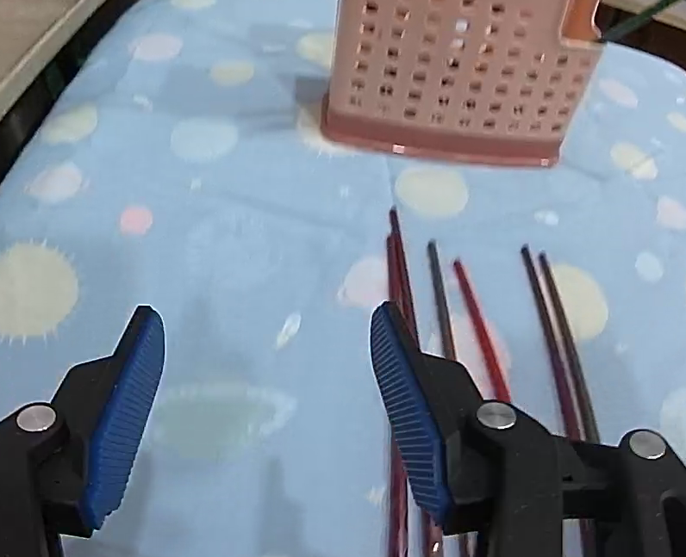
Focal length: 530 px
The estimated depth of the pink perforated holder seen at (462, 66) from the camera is 30.7 cm.
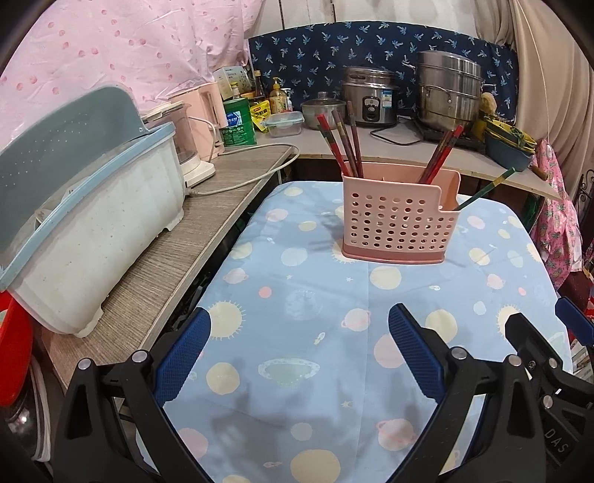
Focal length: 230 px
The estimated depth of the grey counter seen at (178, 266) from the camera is 31.7 cm.
